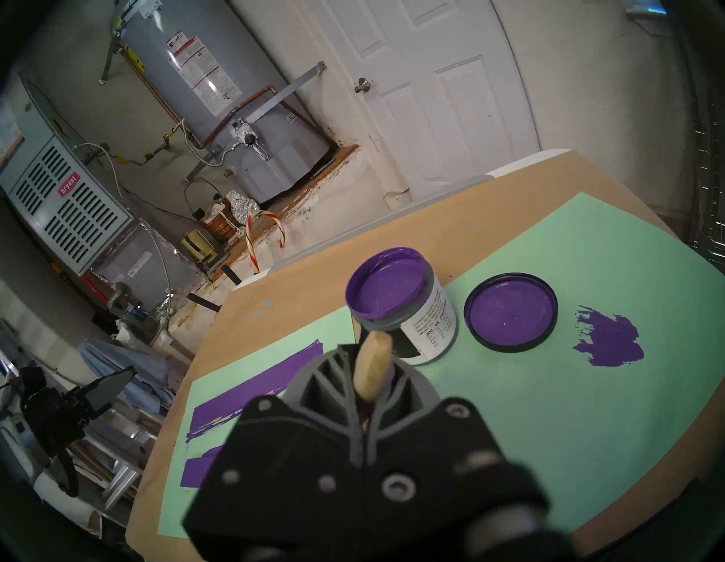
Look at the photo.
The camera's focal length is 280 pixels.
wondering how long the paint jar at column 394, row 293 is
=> 9.9cm
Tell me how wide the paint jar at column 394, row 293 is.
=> 6.7cm
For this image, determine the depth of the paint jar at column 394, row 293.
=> 21.4cm
